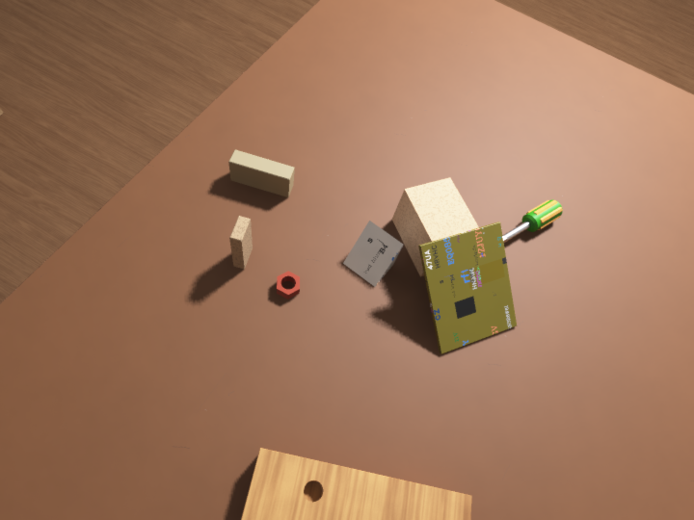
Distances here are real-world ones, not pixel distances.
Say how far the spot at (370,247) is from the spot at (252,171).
17.1cm.
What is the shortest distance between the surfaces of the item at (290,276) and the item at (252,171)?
11.0cm.
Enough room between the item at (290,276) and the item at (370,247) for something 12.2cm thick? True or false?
False.
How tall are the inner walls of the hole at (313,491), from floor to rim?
1.4cm.
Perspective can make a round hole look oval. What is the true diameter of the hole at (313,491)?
1.7cm.
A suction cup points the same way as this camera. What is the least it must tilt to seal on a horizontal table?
29 deg.
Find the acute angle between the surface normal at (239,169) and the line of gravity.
89 deg.
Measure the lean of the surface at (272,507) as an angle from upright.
90 deg.
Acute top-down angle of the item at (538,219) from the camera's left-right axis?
34 deg.
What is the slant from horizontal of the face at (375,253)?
52 deg.
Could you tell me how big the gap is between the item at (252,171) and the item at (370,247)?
10.9cm.
